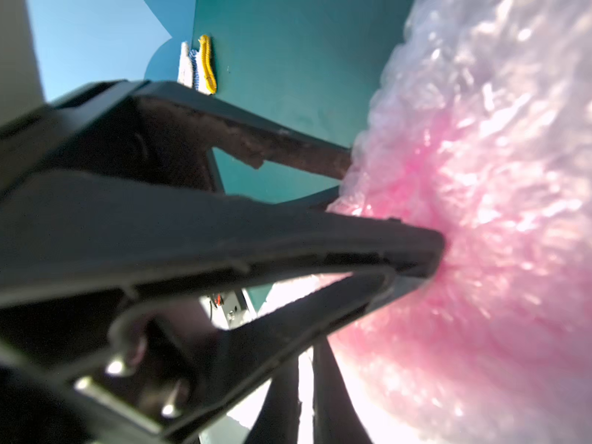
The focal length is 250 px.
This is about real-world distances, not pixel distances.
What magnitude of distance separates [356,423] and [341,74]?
186 mm

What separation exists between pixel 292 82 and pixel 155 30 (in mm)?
297

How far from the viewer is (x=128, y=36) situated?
14.14 inches

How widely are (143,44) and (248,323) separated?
1.543 feet

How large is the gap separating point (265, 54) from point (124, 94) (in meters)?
0.213

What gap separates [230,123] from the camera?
2.91 inches

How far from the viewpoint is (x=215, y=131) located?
0.076m

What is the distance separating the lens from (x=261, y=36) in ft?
0.805

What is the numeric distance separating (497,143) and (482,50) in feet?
0.064

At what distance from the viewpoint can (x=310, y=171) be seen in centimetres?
8.6

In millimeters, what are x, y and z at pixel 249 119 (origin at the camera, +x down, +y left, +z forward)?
(-29, 14, 76)

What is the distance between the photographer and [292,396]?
72mm

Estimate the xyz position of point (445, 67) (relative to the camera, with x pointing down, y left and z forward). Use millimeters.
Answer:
(-35, -37, 59)

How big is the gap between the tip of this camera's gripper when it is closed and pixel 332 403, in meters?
0.030

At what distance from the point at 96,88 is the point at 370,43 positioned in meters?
0.153

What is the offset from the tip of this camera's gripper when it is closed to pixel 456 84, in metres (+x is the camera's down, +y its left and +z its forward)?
(-0.078, -0.037, -0.038)

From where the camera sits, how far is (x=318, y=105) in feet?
0.650

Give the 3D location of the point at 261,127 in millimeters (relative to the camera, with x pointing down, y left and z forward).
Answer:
(-27, 10, 75)

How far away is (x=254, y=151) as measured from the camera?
80 millimetres

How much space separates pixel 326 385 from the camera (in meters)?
0.074
